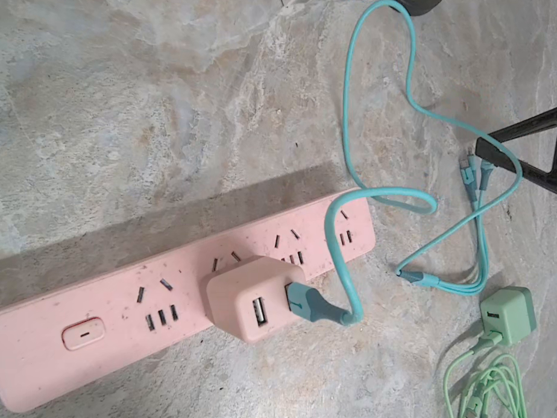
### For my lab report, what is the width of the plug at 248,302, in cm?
about 3.5 cm

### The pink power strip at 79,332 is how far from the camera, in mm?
about 184 mm

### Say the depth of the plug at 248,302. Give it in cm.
about 17.9 cm

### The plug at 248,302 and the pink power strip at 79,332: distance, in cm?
about 7.8 cm

